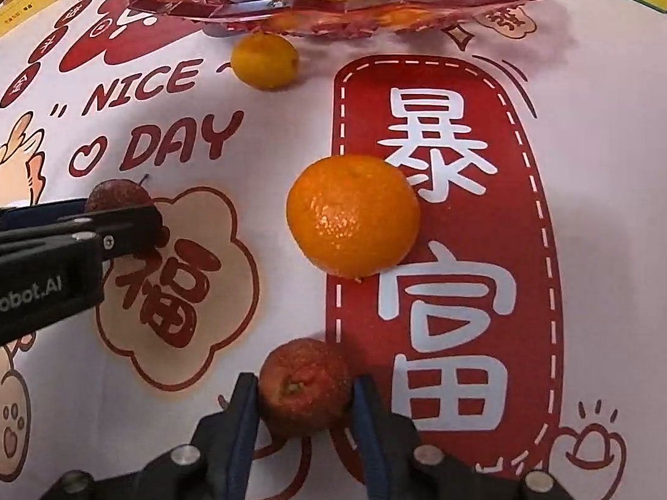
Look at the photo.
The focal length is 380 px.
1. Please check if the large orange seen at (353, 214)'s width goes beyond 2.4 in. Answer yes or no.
No.
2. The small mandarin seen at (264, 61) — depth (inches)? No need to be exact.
Around 6 in.
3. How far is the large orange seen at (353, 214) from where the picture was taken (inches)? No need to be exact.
Around 4 in.
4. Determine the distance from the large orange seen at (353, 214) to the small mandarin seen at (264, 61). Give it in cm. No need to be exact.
Around 11 cm.
